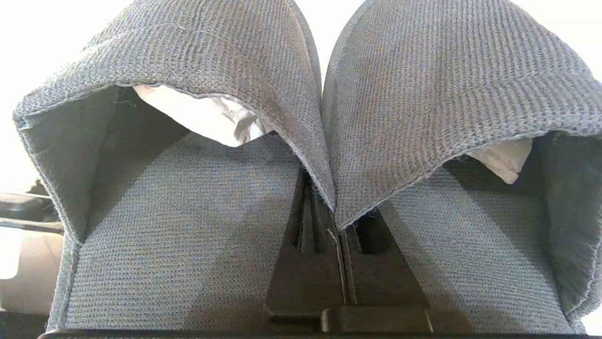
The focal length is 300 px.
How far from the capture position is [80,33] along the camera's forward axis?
461 millimetres
